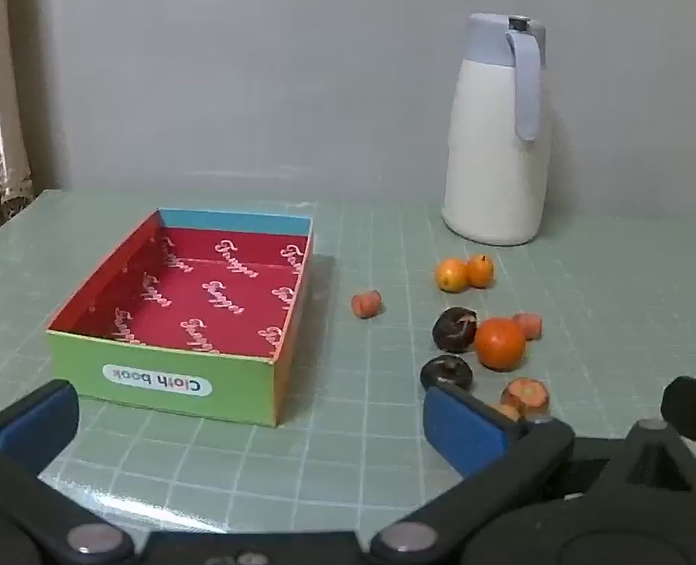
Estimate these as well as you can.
Which is farther out, point (186, 440) or point (540, 140)?
=> Point (540, 140).
So how far is point (540, 140) from point (97, 103)?
=> 626 mm.
How far apart are point (186, 440) and point (225, 404) in real space, point to point?
=> 35 mm.
Along the viewing direction, how far away is point (97, 103)?
=> 712 mm.
Estimate the camera's range to point (225, 404).
=> 337 mm.
